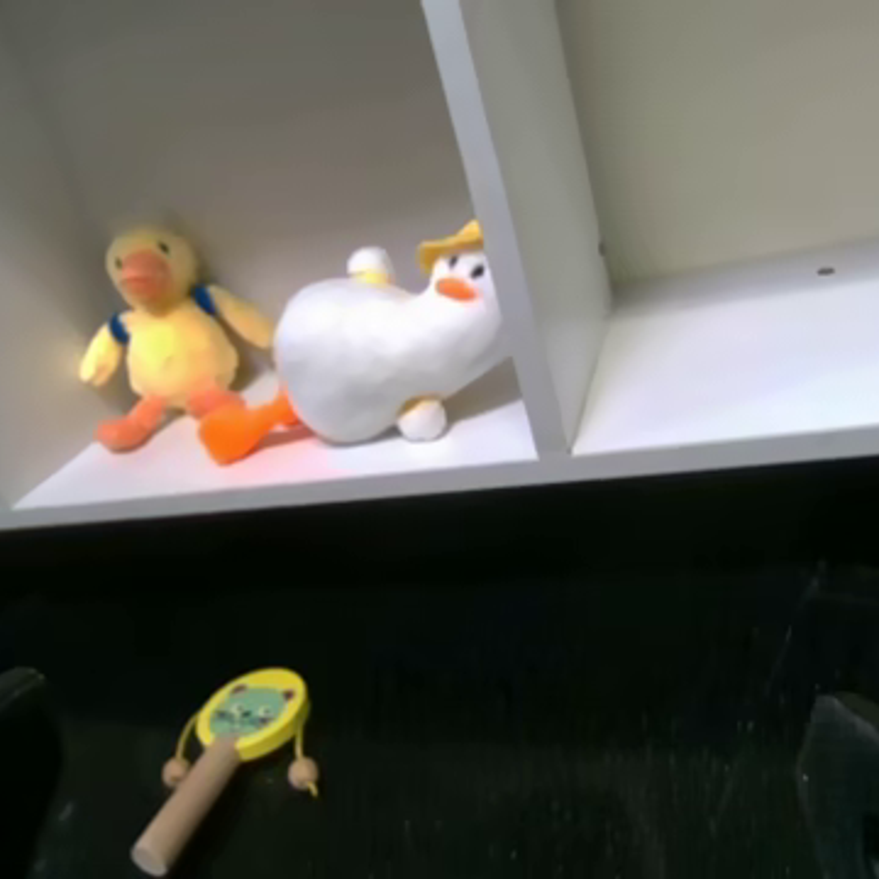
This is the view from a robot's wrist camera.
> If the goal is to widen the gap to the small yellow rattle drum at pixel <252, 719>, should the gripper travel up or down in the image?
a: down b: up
b
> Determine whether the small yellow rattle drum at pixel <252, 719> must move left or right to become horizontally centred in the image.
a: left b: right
b
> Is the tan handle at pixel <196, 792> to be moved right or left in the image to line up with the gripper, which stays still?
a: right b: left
a
